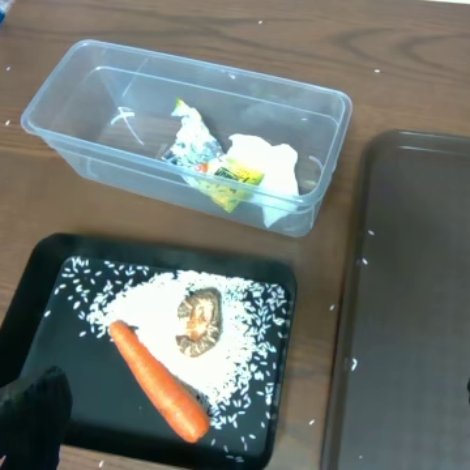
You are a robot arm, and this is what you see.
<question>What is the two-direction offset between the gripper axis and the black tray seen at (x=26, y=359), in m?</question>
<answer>0.240 m left, 0.220 m down</answer>
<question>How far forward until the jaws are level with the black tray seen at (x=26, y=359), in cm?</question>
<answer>roughly 24.6 cm</answer>
